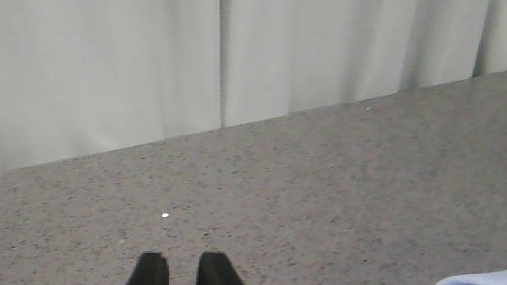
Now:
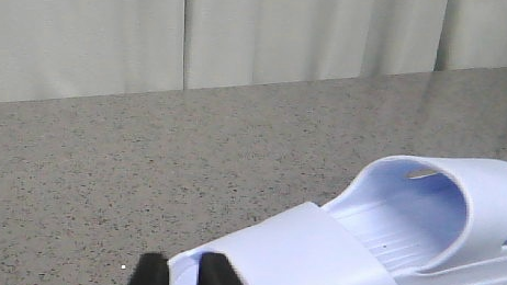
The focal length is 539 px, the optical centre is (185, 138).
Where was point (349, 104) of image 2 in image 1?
[393, 134]
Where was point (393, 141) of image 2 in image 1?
[444, 185]
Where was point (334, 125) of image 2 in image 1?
[381, 166]
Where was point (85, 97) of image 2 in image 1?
[125, 148]
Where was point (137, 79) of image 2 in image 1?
[176, 124]
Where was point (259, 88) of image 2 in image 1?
[298, 118]
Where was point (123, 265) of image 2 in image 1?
out of view
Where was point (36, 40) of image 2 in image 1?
[74, 101]
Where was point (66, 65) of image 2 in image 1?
[105, 120]
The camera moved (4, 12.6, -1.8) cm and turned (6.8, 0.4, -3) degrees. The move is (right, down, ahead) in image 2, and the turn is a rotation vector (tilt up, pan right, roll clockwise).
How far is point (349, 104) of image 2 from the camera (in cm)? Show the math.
Match in image 1: (393, 134)
Lens distortion: small
Without the rotation = (393, 134) rotated by (-6.8, -0.4, 3) degrees = (388, 209)
Parallax in y = 209 - 104 = 105 px
Pixels from centre = 209 - 138 = 71 px
Depth = (focal length · move down - pixels from centre · move ahead) / parallax = (539 · 12.6 - 71 · (-1.8)) / 105 = (6791.4 - (-127.8)) / 105 = 6919.2 / 105 = 65.9 cm
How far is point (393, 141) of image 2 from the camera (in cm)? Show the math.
Match in image 1: (444, 185)
Lens distortion: small
Without the rotation = (444, 185) rotated by (-6.8, -0.4, 3) degrees = (440, 264)
Parallax in y = 264 - 141 = 123 px
Pixels from centre = 264 - 138 = 126 px
Depth = (focal length · move down - pixels from centre · move ahead) / parallax = (539 · 12.6 - 126 · (-1.8)) / 123 = (6791.4 - (-226.8)) / 123 = 7018.2 / 123 = 57.1 cm
